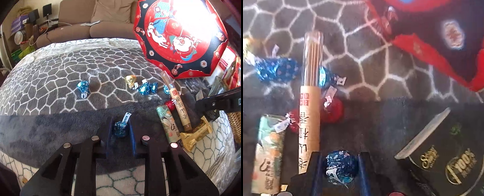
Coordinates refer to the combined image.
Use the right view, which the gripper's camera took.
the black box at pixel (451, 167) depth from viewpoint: 14.2 cm
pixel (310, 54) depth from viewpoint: 16.7 cm
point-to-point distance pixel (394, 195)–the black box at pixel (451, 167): 8.5 cm
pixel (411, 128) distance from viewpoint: 17.2 cm
